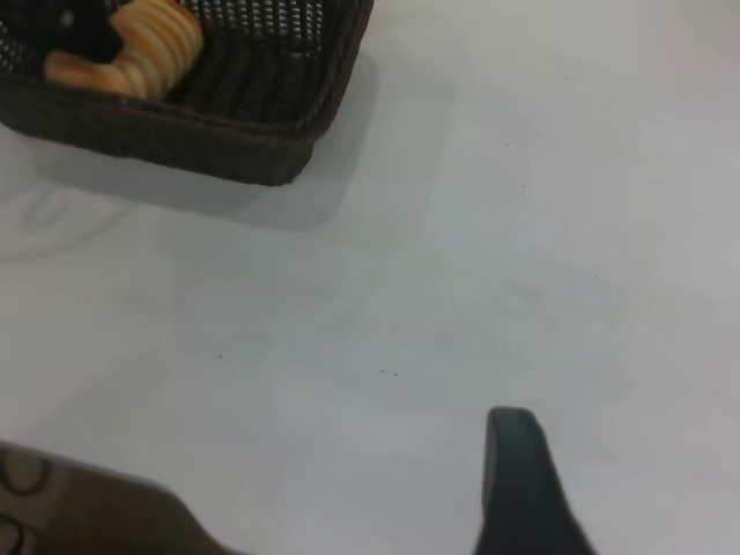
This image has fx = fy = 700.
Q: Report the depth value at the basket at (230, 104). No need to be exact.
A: 569 mm.
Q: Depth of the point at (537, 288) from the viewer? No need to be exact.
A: 499 mm.
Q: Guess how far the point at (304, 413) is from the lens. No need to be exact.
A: 447 mm.
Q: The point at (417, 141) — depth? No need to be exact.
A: 565 mm.
